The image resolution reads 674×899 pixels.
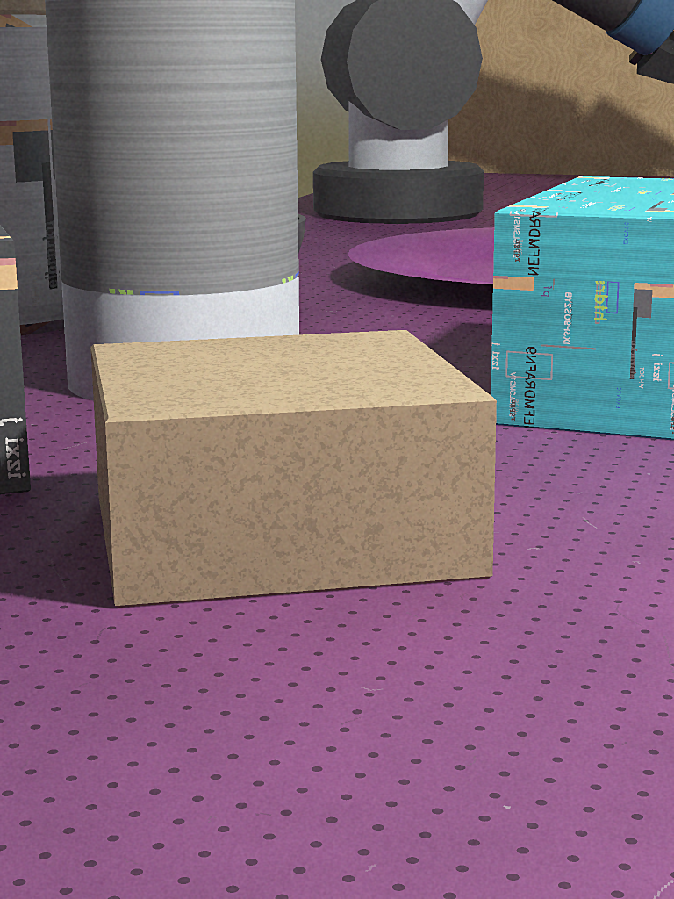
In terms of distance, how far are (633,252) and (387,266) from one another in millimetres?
299

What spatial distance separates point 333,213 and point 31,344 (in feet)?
1.47

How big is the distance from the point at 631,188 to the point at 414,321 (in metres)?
0.16

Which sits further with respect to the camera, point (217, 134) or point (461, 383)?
point (217, 134)

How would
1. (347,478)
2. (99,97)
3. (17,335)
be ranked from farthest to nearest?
(99,97)
(17,335)
(347,478)

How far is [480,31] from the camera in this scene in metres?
1.36

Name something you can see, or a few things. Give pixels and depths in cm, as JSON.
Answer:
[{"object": "box", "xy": [290, 466], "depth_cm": 33.6}]

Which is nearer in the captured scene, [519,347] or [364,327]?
[519,347]

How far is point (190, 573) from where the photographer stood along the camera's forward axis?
1.109 feet

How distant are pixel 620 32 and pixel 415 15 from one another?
165mm

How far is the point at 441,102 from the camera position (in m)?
1.01

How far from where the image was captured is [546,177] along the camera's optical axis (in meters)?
1.34

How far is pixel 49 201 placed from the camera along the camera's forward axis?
63.6 cm

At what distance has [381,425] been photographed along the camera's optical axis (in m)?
0.34

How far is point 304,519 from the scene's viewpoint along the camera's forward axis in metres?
0.34

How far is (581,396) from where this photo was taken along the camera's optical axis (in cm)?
47.9

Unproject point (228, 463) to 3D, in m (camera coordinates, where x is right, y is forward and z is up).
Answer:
(-0.024, 0.333, -0.003)

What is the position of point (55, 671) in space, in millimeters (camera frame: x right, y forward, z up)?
(-58, 304, -46)
